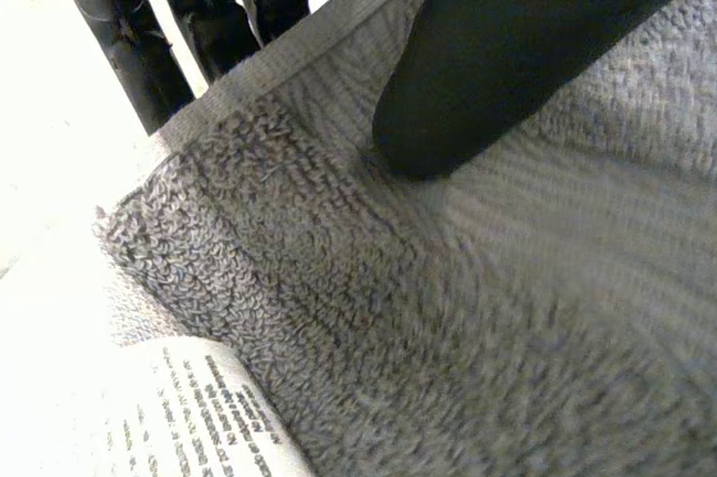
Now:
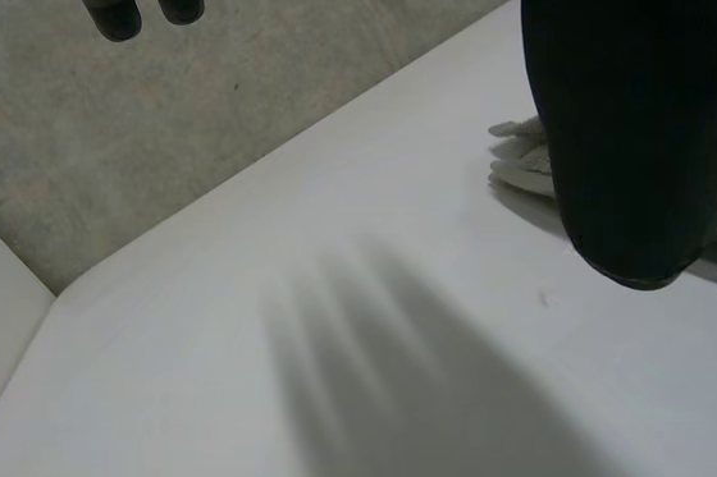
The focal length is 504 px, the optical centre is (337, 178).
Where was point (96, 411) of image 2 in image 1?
out of view
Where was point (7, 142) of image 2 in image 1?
out of view
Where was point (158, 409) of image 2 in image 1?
out of view
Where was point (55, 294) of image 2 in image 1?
out of view
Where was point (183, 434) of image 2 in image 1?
out of view
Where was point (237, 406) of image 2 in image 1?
out of view
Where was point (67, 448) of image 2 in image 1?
out of view
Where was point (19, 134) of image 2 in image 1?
out of view
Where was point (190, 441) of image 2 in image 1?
out of view
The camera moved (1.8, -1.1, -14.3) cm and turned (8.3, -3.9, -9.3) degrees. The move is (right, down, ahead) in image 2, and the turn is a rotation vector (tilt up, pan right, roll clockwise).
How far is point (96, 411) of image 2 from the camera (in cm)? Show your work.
In image 1: out of view, so can't triangulate
Depth ≈ 35.4 cm
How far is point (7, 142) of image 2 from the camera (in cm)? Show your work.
In image 1: out of view, so can't triangulate
Depth ≈ 62.2 cm
